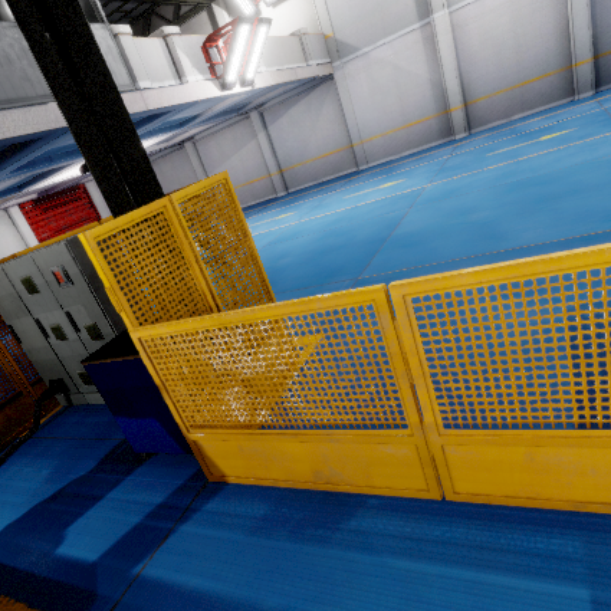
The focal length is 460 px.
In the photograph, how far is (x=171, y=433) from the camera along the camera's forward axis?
13.1 ft

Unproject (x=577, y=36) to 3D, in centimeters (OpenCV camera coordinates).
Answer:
(848, -832, 1634)

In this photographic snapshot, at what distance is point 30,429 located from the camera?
599 centimetres

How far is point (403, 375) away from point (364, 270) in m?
5.29

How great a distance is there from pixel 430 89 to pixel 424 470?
18.5 metres

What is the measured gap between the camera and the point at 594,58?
54.4 feet

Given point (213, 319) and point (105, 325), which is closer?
point (213, 319)

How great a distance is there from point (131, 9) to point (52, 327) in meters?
19.9

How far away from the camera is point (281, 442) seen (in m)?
3.28

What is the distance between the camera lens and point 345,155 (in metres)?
21.0

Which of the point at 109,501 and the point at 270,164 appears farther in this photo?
the point at 270,164

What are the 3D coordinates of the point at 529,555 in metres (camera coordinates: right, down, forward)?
(1.18, 1.33, 2.39)

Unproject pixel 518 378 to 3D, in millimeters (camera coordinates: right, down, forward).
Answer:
(1717, 621, 3842)

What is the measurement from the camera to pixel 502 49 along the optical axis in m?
17.4

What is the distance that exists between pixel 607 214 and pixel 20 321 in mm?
7959

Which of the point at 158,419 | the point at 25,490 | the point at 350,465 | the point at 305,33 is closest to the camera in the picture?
the point at 350,465

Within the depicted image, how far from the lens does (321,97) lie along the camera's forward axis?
802 inches

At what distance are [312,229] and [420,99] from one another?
9.46 m

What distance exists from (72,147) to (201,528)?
1136cm

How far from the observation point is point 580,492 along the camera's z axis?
253 centimetres

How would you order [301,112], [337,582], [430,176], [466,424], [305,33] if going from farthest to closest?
[301,112] > [305,33] > [430,176] > [466,424] > [337,582]

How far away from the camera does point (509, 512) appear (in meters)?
2.67

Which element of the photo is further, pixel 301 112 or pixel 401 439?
pixel 301 112
